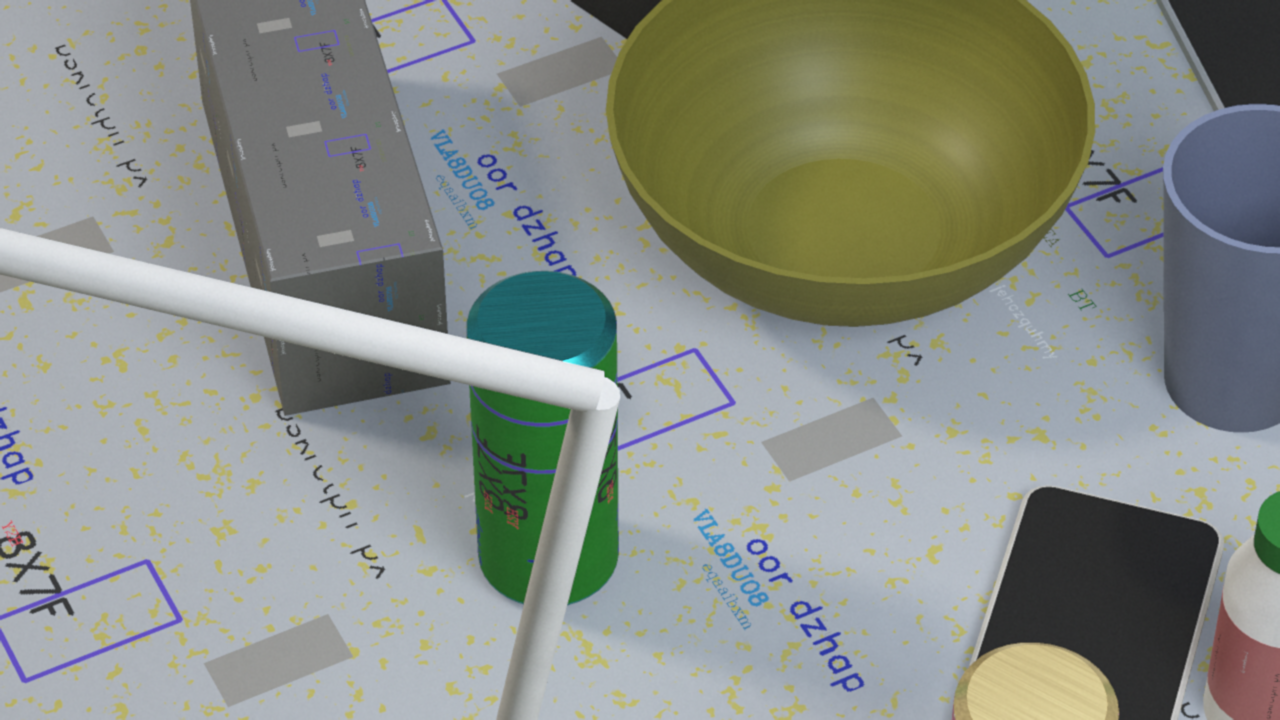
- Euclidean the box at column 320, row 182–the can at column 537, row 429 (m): 0.18
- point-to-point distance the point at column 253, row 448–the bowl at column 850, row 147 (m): 0.29
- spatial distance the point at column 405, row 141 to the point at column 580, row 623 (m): 0.20
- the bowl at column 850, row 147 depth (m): 1.56
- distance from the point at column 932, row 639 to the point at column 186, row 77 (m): 0.43
